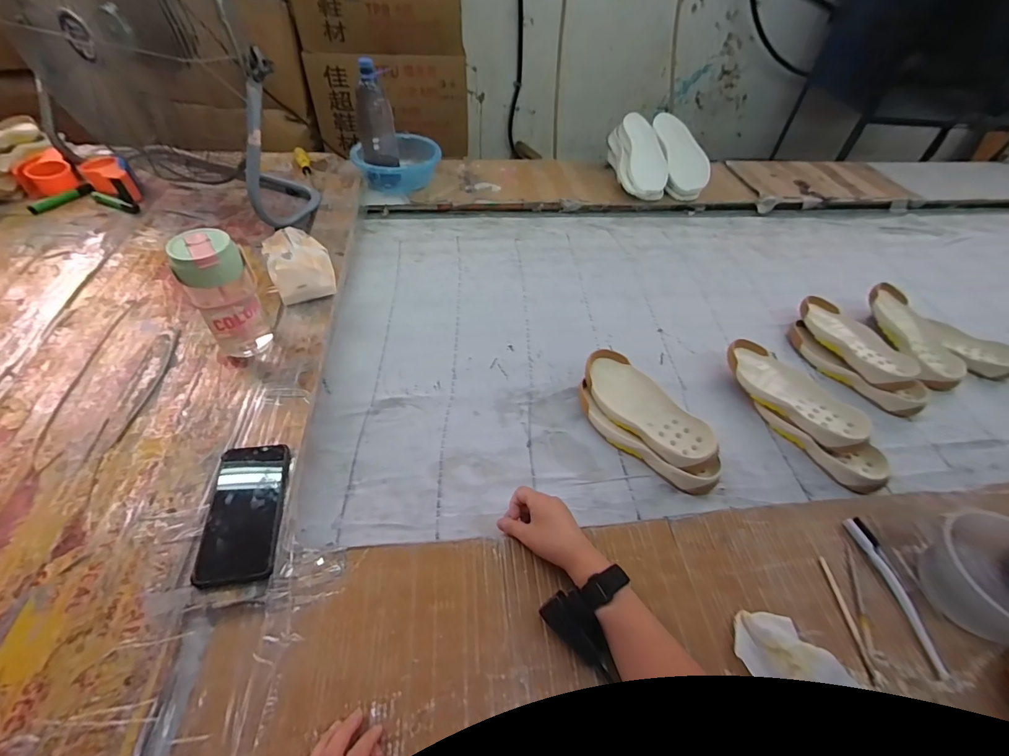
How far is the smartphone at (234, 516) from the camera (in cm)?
51.9
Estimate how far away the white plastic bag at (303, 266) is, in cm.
78.2
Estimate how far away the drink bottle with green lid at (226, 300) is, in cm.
65.6
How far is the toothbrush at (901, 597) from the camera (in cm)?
51.5
